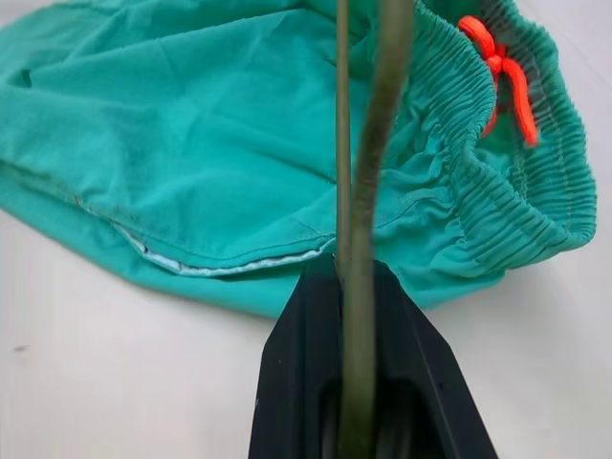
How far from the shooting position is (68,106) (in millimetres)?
181

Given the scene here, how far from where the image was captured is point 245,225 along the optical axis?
17.5 centimetres

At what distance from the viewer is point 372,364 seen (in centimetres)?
6.1

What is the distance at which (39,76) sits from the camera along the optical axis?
0.188 metres

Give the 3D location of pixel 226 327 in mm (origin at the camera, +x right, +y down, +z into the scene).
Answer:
(-33, 41, 160)

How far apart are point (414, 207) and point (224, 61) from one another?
0.140 meters

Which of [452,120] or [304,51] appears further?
[304,51]

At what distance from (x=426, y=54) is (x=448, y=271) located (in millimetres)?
103

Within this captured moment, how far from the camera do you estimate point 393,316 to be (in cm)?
6.7

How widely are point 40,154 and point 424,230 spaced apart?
17.7 centimetres

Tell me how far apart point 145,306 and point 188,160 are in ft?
0.243

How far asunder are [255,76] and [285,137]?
4.7 cm

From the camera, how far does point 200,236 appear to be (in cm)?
16.9

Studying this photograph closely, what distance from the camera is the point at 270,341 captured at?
0.066 meters

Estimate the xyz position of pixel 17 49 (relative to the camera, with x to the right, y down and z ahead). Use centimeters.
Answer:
(-15.4, -9.8, 19.7)

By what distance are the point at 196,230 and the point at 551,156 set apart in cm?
15.4

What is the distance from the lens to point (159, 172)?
0.588 feet

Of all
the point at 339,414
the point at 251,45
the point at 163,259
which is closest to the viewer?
the point at 339,414

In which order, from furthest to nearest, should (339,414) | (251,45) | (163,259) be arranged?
(251,45), (163,259), (339,414)

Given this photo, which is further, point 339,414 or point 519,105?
point 519,105

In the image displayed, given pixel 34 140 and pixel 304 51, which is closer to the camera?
pixel 34 140

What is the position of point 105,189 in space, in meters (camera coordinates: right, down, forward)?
(-0.088, -0.018, 0.165)

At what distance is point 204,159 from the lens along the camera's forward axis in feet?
0.622
